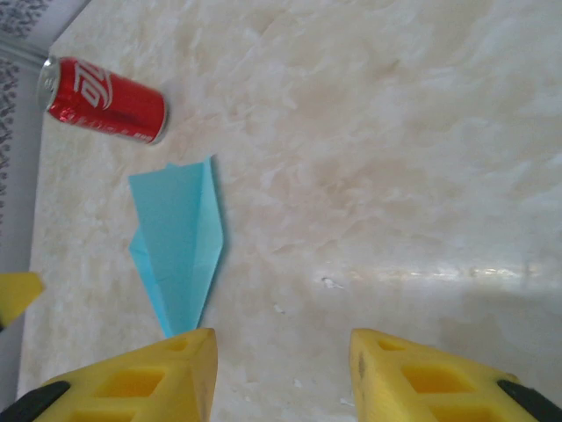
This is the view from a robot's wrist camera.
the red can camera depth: 13 inches
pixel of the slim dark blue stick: Not found
